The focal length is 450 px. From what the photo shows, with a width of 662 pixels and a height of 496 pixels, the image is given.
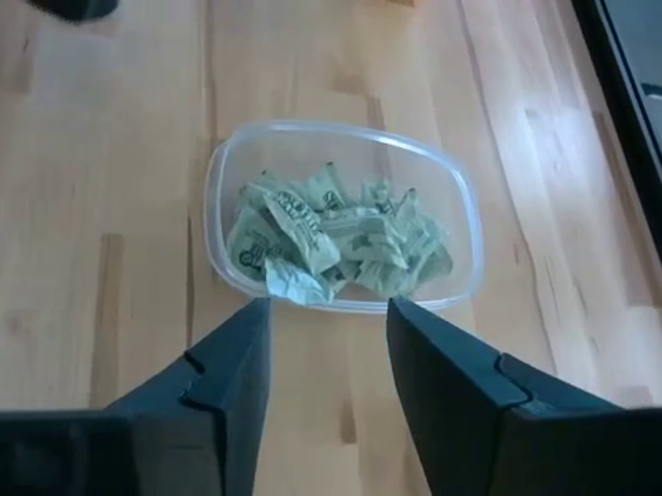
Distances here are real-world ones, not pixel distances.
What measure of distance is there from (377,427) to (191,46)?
25.3 cm

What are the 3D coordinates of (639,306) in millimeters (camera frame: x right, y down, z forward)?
(222, 42, 341)

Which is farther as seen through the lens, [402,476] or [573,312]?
[573,312]

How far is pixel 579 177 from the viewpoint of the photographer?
0.367 metres

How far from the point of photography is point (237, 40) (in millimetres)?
293

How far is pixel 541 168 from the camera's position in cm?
35.5

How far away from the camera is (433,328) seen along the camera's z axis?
9.2 cm

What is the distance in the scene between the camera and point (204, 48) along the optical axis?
11.06 inches

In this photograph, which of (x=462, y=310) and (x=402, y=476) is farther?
(x=462, y=310)

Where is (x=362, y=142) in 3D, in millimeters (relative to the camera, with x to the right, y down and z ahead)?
(20, -70, 302)

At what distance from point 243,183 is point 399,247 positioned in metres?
0.096

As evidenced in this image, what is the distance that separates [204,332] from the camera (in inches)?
8.83

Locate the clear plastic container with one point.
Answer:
(339, 219)

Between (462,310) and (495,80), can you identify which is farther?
(495,80)

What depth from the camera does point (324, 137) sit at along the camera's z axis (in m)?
0.242

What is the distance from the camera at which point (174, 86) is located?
26.4 cm

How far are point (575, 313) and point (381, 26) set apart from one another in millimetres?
250

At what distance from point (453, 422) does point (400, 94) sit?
289 millimetres
